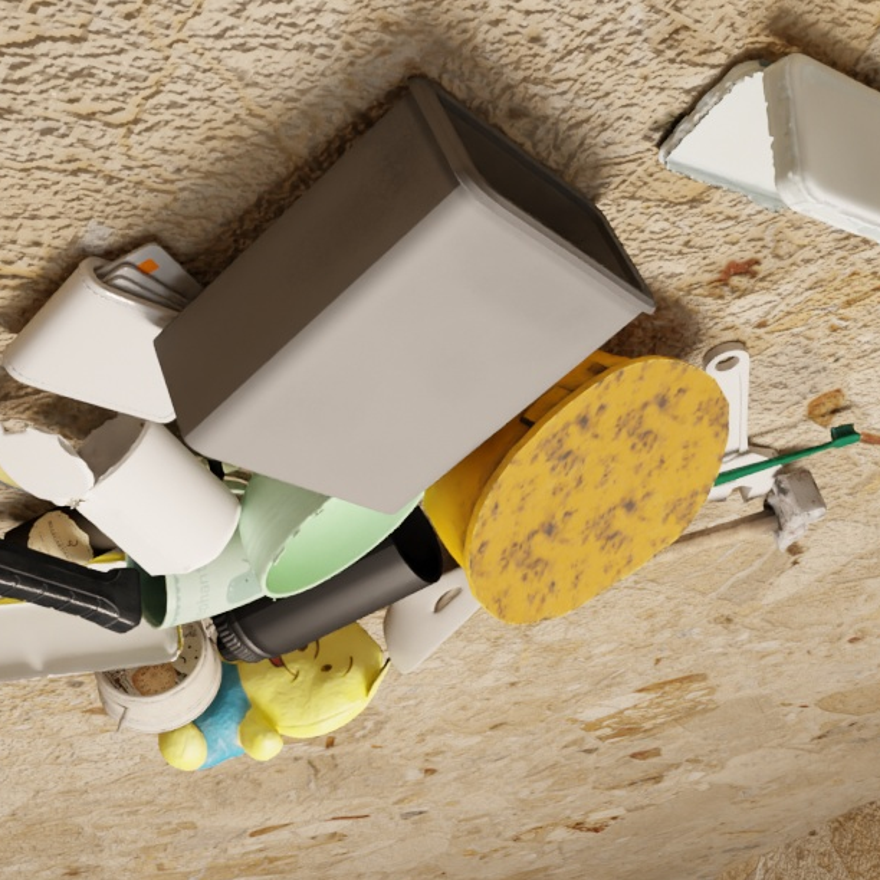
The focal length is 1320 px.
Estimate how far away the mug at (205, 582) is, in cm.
99.9
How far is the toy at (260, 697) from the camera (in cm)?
118.9
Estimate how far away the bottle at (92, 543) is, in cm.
94.1
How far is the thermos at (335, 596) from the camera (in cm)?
108.6
